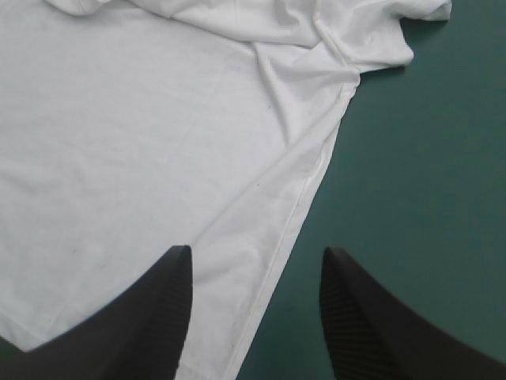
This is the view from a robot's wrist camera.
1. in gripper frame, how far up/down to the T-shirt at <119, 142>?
50 millimetres down.
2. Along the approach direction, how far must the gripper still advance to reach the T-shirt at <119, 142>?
About 310 millimetres.
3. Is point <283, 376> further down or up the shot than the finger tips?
Down.
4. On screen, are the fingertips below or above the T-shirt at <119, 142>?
Below.
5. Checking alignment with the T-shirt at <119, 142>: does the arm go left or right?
Left.
